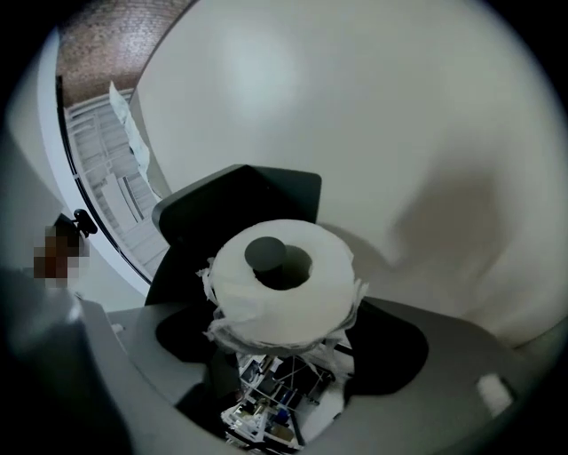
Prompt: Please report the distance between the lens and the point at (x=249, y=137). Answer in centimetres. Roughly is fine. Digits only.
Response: 12

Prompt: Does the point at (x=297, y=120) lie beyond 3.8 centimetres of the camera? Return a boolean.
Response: true

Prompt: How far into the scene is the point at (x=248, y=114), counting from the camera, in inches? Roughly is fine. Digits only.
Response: 4

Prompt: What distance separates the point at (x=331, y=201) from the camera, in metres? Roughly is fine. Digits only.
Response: 0.12

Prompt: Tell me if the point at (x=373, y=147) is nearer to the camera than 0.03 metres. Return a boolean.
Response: false

